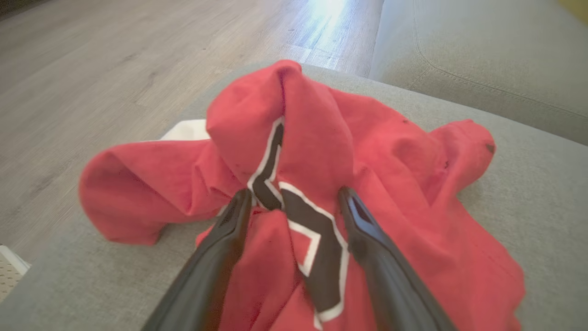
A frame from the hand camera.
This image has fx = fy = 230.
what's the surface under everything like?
it's a grey, fabric-looking padded surface, with a wood-look floor beyond it.
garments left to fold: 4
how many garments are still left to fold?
there are 4 garments left to fold.
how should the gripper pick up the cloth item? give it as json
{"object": "red garment", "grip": "pinch a raised fold between the fingers", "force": "gentle", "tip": "lift slowly so it doesn't snag or slip"}
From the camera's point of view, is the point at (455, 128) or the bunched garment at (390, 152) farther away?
The point at (455, 128).
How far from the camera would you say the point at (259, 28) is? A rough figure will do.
41 inches.
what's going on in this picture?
a crumpled red garment with black and white stripes lies on a grey cushioned surface, with two dark gripper fingers reaching over it.
